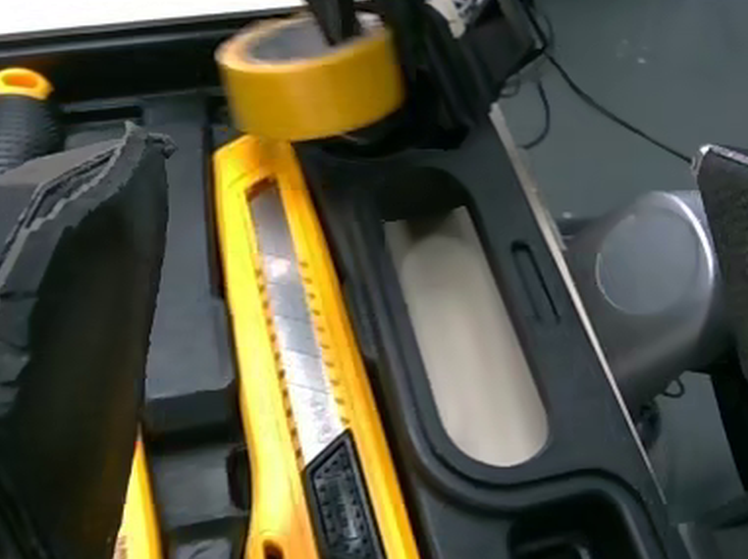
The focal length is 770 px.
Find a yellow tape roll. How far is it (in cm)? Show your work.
Pixel: (295, 89)
Opposite edges: (226, 91), (396, 63)
Size in pixels = sqrt((396 - 226)^2 + (91 - 63)^2) = 172 px
Actual size ≈ 4.9 cm
Depth = focal length * actual size / size in pixels = 770 * 4.9 / 172 = 21.9 cm
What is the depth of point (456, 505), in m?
0.176
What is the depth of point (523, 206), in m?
0.232
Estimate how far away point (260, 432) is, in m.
0.186
